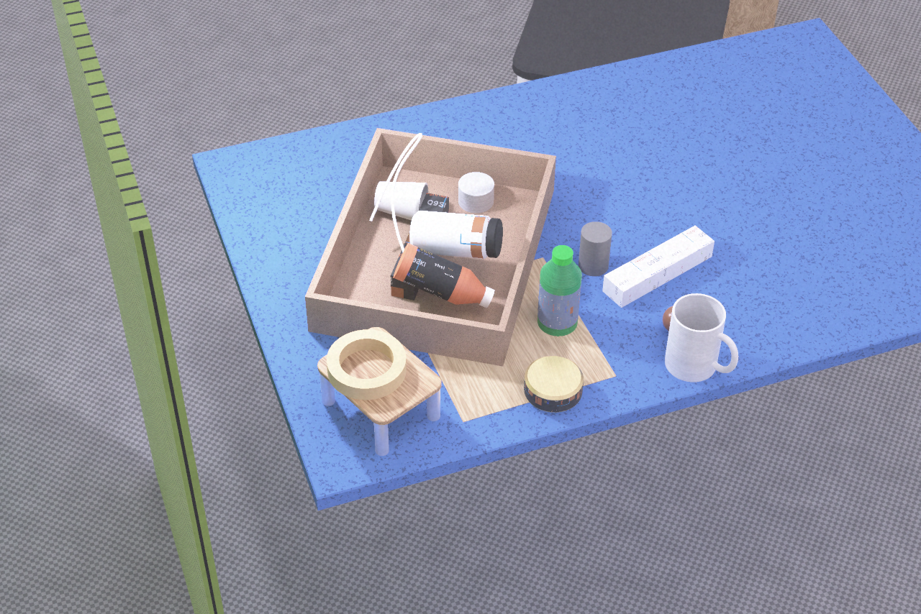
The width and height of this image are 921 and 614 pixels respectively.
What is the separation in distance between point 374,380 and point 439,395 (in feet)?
0.349

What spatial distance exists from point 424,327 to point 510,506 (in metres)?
0.948

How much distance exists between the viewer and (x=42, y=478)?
314.5 centimetres

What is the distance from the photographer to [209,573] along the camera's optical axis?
2114 millimetres

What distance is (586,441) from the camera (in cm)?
322.1

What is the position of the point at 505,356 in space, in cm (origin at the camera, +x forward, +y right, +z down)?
(227.4, 6.7, 7.3)

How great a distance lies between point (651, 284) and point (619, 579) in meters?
0.837

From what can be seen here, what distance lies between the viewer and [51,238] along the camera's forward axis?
363.9 centimetres

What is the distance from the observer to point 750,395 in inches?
130.48

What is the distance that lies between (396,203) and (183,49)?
190.7 cm

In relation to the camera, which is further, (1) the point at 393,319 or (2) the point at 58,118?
(2) the point at 58,118

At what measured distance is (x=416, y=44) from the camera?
417.9 centimetres

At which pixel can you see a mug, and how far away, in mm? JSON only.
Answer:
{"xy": [697, 338], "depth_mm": 2183}

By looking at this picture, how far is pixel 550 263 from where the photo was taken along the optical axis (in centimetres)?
224.2

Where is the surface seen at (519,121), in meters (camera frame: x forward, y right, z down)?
(2.662, 0.103, -0.321)

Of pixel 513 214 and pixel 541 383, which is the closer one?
pixel 541 383

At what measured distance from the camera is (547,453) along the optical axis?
10.497ft

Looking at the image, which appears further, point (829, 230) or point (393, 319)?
point (829, 230)
